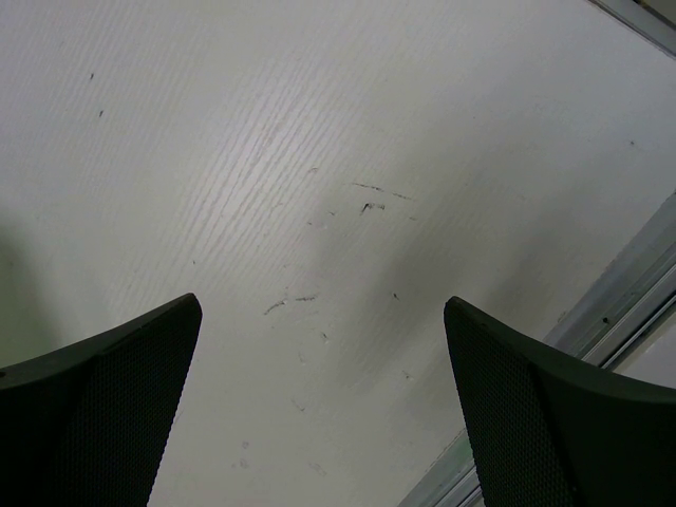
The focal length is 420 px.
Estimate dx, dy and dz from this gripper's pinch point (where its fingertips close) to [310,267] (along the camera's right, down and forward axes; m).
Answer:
(-0.011, -0.012, 0.098)

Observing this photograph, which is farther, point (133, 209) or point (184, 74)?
point (133, 209)

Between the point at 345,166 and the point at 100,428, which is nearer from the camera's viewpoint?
the point at 100,428

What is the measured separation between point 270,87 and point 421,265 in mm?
132

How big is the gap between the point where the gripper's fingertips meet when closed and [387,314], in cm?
10.4

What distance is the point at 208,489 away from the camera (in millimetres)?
289

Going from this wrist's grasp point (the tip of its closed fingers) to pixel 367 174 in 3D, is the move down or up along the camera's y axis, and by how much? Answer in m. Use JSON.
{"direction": "up", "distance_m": 0.064}

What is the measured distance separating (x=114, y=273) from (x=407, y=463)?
226 millimetres

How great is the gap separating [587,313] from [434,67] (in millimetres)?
160

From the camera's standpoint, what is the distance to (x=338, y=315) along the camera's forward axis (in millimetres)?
250

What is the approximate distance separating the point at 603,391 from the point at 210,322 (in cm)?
23.5

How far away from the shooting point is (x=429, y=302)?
9.46 inches

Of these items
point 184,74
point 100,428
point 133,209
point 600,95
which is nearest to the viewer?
point 100,428

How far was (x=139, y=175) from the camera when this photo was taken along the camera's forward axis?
25.4 centimetres

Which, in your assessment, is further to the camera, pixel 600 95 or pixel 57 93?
pixel 57 93

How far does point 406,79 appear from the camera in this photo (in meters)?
0.22

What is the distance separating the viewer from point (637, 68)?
0.20 m

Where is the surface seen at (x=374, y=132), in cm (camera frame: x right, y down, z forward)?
(2.0, -7.0, 22.7)

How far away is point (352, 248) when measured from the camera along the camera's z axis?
24.1 centimetres

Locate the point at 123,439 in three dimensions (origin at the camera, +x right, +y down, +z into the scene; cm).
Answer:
(-5.2, 4.4, 10.0)

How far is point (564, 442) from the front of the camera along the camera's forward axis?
0.226 ft

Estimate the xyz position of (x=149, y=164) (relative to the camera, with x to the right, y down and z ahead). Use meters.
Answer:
(-0.116, -0.059, 0.252)

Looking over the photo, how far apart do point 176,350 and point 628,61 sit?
0.24 m

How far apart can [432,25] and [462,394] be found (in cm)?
18.4

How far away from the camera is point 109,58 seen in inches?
9.61

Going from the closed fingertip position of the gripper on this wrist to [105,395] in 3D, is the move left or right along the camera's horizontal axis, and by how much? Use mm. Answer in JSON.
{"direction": "left", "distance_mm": 46}

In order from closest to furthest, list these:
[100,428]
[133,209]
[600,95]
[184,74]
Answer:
[100,428] < [600,95] < [184,74] < [133,209]
